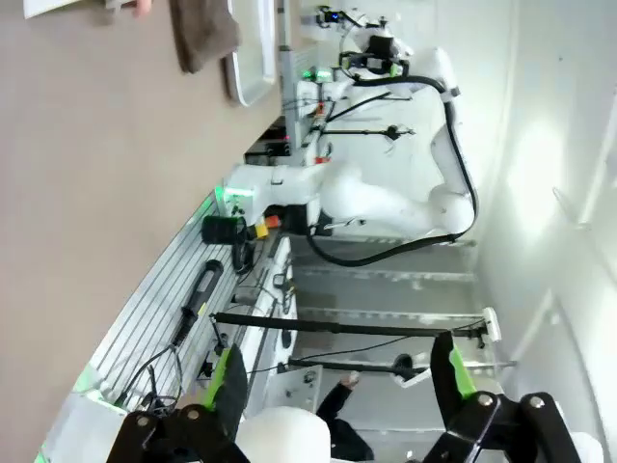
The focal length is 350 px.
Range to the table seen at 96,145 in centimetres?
32
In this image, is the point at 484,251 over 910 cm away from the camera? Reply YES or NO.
NO.
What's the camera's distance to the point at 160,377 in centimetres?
66
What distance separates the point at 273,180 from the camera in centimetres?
97
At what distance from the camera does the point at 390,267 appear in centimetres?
408
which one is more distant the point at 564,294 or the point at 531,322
point at 531,322
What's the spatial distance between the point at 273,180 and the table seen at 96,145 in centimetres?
67
